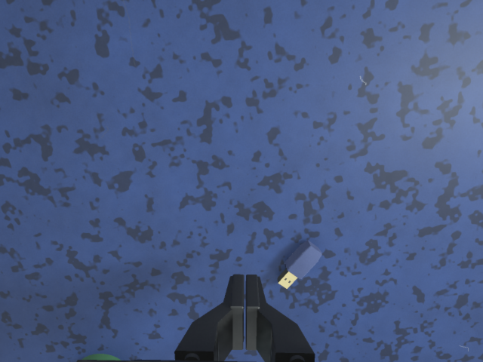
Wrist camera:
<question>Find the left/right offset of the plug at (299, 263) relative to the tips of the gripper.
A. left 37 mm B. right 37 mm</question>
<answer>B.</answer>
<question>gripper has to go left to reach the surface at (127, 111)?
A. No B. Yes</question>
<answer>B.</answer>
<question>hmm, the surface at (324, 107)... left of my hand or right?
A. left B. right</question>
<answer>B.</answer>
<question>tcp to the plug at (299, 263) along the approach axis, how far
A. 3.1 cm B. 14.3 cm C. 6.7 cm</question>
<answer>A.</answer>
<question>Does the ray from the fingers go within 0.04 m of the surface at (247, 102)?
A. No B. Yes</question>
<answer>A.</answer>
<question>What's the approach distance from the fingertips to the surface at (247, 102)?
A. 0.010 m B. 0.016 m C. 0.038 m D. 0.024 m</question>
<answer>C.</answer>
